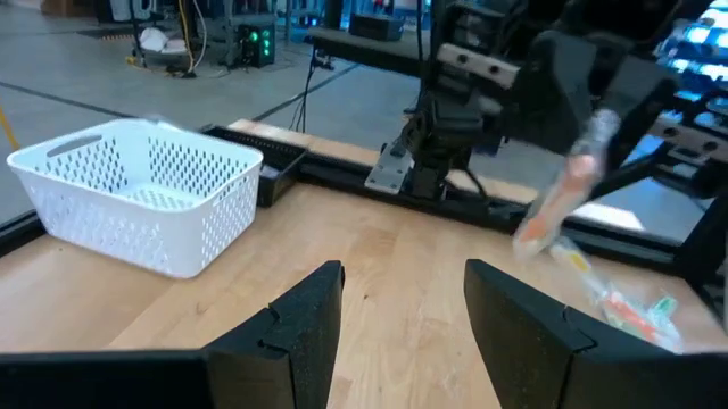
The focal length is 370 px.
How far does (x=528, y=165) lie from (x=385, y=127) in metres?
1.177

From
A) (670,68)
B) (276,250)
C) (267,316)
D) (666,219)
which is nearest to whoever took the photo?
(267,316)

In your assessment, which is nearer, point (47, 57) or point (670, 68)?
point (670, 68)

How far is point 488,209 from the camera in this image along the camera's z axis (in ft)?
1.663

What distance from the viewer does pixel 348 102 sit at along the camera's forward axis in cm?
354.5

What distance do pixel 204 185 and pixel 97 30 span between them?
569.6 centimetres

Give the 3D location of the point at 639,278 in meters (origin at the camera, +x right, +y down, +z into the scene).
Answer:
(0.343, 0.090, 0.459)

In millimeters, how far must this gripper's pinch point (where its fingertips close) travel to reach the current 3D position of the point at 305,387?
48

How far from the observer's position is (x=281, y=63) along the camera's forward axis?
4.717 metres

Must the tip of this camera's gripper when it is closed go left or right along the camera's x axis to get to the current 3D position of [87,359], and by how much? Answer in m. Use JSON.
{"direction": "left", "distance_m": 0.038}

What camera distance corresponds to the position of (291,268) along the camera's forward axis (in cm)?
38.2

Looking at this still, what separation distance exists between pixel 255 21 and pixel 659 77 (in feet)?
14.986

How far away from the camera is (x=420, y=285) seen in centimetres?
39.0

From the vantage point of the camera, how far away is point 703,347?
37.3cm

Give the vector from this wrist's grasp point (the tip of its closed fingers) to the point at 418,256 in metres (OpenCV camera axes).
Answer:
(0.049, 0.038, 0.323)

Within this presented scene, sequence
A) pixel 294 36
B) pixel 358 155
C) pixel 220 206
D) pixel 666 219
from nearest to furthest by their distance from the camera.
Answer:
pixel 220 206, pixel 358 155, pixel 666 219, pixel 294 36

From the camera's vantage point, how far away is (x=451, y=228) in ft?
1.624

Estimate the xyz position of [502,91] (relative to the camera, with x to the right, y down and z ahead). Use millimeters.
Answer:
(83, -72, 226)

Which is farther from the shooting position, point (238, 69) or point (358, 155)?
point (238, 69)

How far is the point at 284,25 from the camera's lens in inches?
197.50

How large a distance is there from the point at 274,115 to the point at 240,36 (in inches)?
62.32

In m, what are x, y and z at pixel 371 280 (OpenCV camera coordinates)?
(0.004, 0.076, 0.386)

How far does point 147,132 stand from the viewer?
0.439 meters

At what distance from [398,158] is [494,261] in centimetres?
23.9

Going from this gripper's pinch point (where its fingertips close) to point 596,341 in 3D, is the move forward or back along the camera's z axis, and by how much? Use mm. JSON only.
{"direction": "back", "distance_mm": 49}

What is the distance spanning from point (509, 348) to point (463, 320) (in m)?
0.295

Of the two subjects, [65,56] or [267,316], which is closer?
[267,316]
